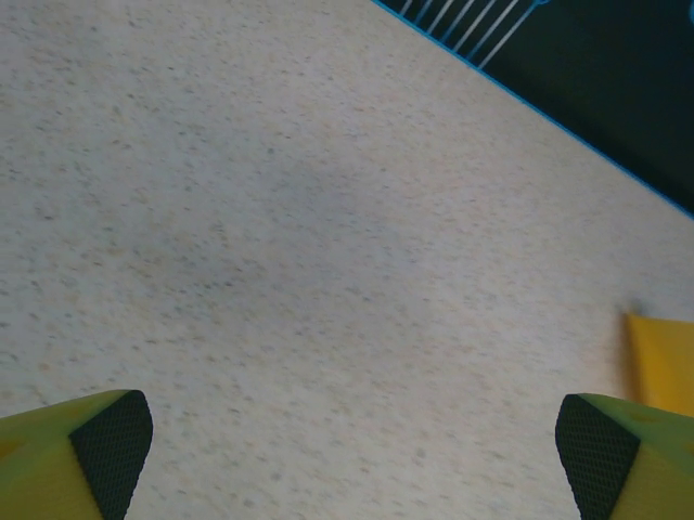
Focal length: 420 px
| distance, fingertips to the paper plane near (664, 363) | 40cm |
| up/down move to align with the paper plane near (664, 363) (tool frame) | 18cm down |
